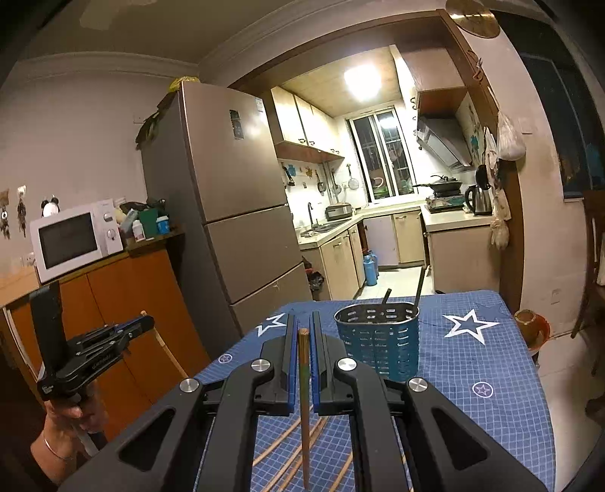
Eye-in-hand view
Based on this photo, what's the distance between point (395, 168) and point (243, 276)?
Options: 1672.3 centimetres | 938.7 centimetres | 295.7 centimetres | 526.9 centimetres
295.7 centimetres
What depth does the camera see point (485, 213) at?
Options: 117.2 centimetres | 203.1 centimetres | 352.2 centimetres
117.2 centimetres
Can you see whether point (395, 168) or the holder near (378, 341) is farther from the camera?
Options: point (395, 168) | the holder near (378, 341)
point (395, 168)
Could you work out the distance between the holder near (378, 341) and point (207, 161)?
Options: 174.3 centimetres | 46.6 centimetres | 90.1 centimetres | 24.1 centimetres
90.1 centimetres
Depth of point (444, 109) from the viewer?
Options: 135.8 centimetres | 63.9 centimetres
135.8 centimetres
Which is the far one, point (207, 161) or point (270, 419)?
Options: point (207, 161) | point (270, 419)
point (207, 161)
